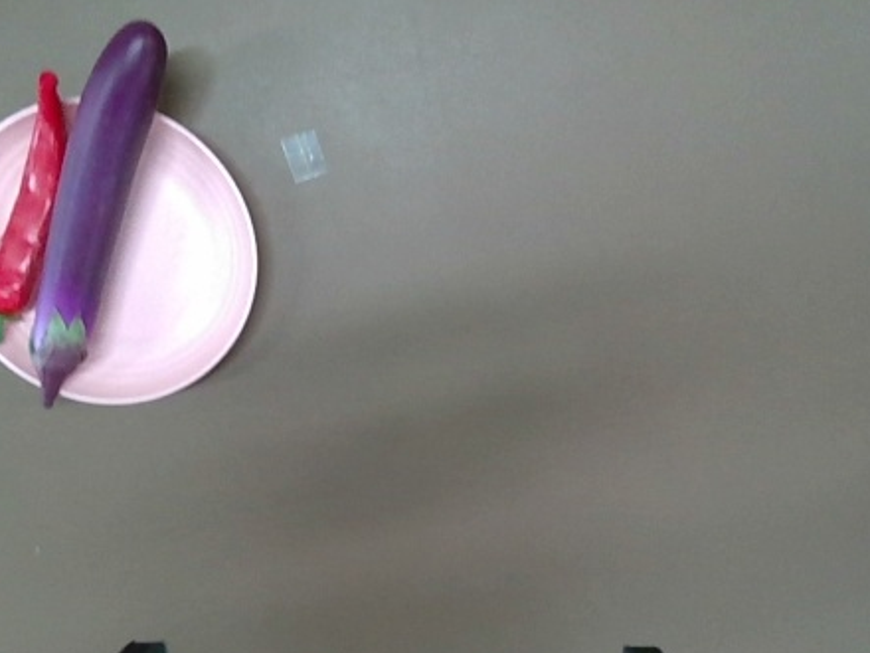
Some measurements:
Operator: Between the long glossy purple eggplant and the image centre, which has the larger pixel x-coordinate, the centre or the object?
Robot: the centre
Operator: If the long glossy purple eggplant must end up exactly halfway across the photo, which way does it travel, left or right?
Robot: right
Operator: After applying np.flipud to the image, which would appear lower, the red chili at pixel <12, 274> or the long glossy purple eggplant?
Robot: the long glossy purple eggplant
